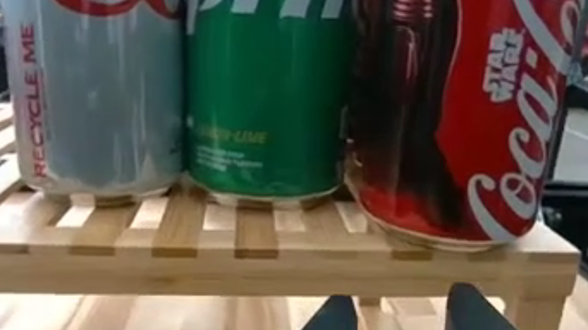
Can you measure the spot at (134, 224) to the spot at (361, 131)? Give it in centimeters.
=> The spot at (134, 224) and the spot at (361, 131) are 9.2cm apart.
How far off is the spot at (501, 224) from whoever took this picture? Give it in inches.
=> The depth of the spot at (501, 224) is 7.3in.
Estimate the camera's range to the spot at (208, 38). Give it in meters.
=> In camera coordinates, the spot at (208, 38) has a depth of 0.203m.
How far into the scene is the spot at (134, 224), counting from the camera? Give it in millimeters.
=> The distance between the lens and the spot at (134, 224) is 206mm.
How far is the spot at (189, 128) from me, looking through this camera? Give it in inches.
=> The camera is separated from the spot at (189, 128) by 8.8in.
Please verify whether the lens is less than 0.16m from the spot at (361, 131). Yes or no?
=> No.
